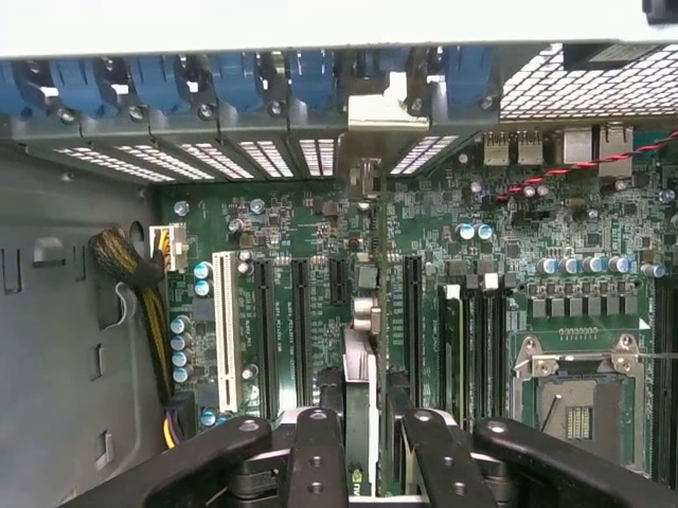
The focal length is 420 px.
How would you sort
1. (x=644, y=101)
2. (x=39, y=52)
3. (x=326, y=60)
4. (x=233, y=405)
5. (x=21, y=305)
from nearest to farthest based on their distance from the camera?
1. (x=39, y=52)
2. (x=326, y=60)
3. (x=21, y=305)
4. (x=644, y=101)
5. (x=233, y=405)

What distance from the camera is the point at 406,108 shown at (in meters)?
0.121

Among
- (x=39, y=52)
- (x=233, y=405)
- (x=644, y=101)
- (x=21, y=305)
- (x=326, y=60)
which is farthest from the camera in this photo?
(x=233, y=405)

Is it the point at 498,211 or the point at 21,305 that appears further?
the point at 498,211

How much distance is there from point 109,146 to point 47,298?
6.0 cm

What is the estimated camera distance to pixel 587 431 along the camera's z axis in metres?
0.237

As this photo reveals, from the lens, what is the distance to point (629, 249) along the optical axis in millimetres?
234

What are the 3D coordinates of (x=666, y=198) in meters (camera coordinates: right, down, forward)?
(0.185, -0.034, 0.231)

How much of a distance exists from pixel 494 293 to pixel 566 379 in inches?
2.68

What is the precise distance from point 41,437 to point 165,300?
9.9 cm

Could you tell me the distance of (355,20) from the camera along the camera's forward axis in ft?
0.262

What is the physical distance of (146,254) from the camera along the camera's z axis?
0.221 meters

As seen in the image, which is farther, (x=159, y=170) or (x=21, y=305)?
(x=159, y=170)

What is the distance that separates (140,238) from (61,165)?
0.070 metres

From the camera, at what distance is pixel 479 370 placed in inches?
9.20

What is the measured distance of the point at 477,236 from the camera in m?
0.232

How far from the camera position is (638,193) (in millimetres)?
232

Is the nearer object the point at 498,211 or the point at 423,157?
the point at 423,157

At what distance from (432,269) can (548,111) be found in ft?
0.313

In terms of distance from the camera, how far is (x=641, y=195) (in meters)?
0.232

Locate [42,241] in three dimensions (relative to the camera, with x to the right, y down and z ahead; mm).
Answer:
(-103, -6, 144)

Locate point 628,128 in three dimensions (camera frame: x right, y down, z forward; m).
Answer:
(0.141, -0.063, 0.200)

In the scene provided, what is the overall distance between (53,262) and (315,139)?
10.5 cm
